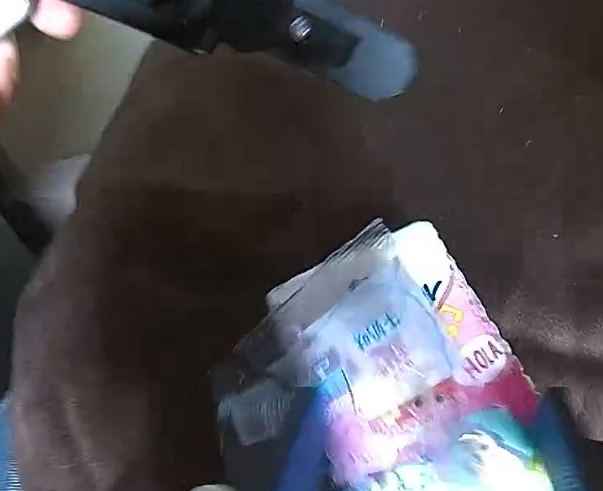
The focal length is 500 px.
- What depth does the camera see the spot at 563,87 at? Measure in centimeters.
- 21.5 cm.
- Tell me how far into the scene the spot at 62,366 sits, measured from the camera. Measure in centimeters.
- 16.5 cm.
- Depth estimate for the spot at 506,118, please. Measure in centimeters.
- 20.4 cm.
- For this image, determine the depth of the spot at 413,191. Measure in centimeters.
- 18.5 cm.
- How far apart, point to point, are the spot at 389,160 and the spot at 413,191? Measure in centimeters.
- 2.0 cm.
